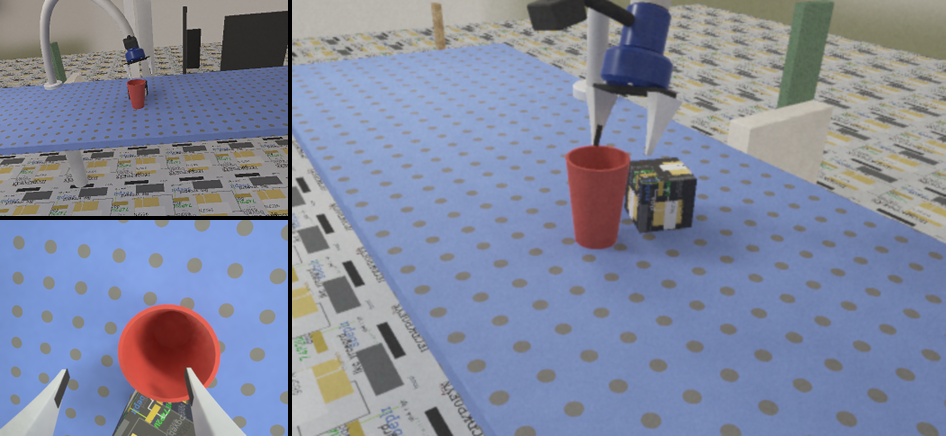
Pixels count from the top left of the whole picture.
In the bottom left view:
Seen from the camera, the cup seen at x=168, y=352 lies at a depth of 22 cm.
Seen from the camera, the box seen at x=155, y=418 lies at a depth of 19 cm.
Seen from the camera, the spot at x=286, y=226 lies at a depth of 20 cm.
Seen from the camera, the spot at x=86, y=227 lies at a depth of 23 cm.
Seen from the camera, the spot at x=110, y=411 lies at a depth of 27 cm.
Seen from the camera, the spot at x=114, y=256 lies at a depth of 23 cm.
